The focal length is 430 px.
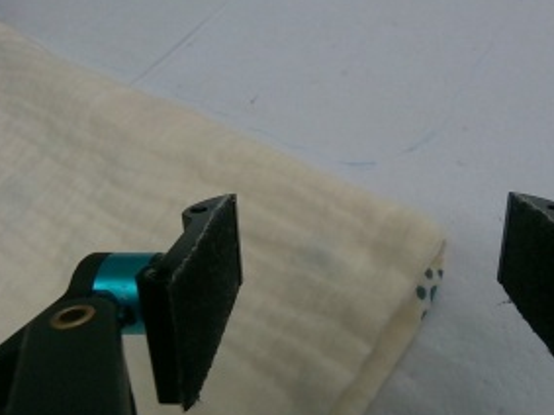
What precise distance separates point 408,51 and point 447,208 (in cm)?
8.1

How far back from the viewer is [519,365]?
0.107 metres

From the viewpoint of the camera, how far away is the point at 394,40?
18.5 centimetres

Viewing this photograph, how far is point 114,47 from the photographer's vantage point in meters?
0.225

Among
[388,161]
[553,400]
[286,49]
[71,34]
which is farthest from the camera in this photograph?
[71,34]

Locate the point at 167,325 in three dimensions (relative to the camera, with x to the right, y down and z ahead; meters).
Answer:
(-0.017, 0.018, 0.068)

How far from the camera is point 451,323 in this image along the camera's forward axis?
4.60 inches

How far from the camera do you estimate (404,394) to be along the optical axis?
11.0 centimetres

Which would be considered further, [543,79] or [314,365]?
[543,79]

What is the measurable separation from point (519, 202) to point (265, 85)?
0.414 feet

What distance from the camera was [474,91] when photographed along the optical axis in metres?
0.159

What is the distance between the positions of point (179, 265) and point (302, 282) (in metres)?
0.061

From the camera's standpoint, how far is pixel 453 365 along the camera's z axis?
0.365ft

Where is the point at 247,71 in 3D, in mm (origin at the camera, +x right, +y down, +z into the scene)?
(-12, -61, 194)

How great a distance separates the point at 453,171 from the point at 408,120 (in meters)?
0.029

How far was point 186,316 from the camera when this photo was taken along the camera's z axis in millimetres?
72

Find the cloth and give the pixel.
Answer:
(57,186)

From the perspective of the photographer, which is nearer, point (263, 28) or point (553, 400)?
point (553, 400)
